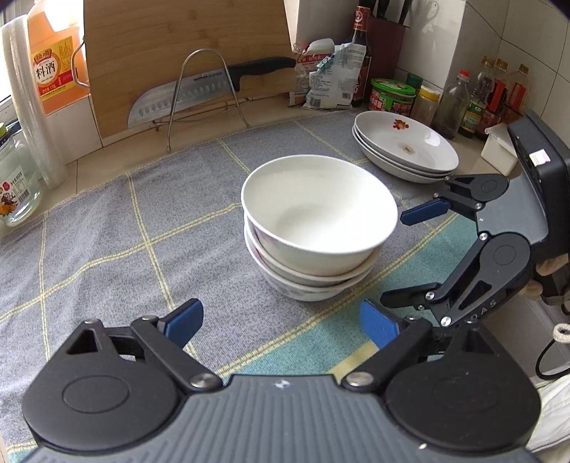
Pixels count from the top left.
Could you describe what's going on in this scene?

A kitchen counter is covered with a grey cloth, with a stack of white bowls in the middle and a stack of plates behind it. A wooden board, a large knife, and various jars and bottles stand along the back. Black gripper fingers reach in from the bottom, and another black robotic gripper comes in from the right.

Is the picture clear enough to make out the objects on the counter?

Yes, the scene is evenly lit and most objects look reasonably sharp.

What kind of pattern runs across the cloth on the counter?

Thin yellowish lines forming large checks

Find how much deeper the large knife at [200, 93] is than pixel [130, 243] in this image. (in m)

0.096

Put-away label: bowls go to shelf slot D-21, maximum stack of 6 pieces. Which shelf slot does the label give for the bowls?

The label says the bowls go to shelf slot D-21.

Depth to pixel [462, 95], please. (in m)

0.419

